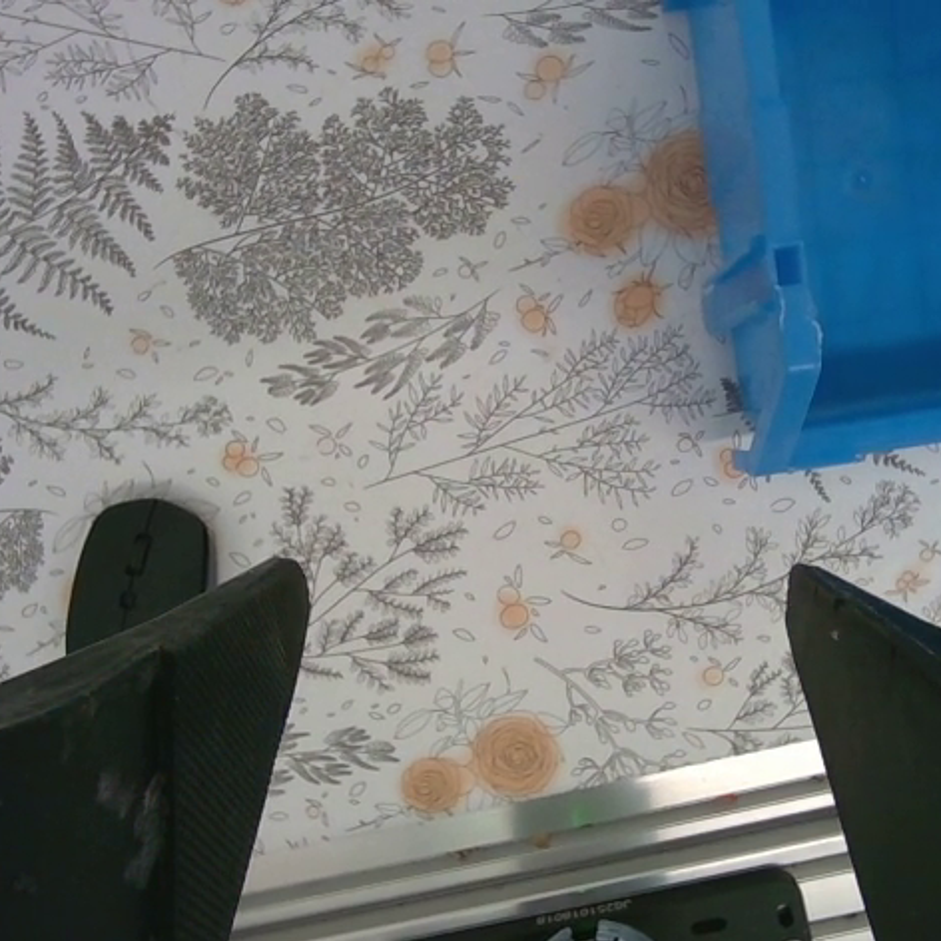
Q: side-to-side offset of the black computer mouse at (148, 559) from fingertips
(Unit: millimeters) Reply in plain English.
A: The arm's lateral step to align the jaws with the black computer mouse at (148, 559) is 169 mm to the left.
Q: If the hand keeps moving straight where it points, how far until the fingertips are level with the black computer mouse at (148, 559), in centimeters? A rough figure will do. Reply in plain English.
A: Along the tool axis, the black computer mouse at (148, 559) sits beyond the tool tip by 11 cm.
